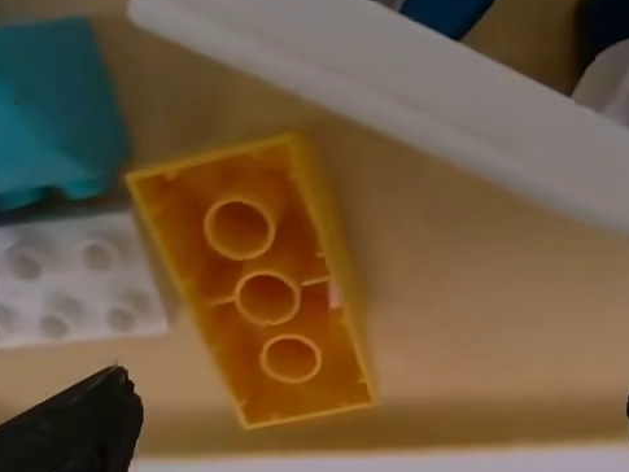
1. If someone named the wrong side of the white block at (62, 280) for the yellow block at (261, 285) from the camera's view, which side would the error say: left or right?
left
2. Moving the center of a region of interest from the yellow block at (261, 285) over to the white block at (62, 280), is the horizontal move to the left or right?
left
